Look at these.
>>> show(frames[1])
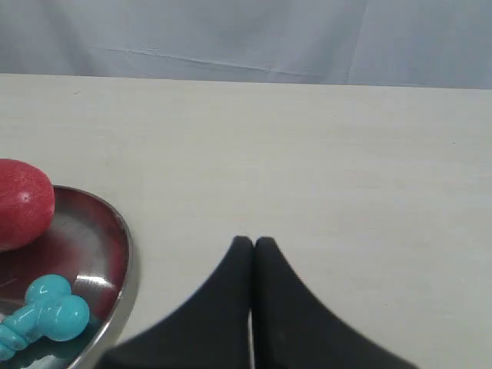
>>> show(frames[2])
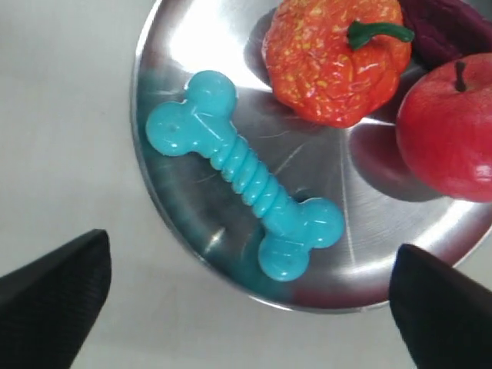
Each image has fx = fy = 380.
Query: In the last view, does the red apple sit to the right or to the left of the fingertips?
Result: right
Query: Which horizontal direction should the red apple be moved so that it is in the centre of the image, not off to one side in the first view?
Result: right
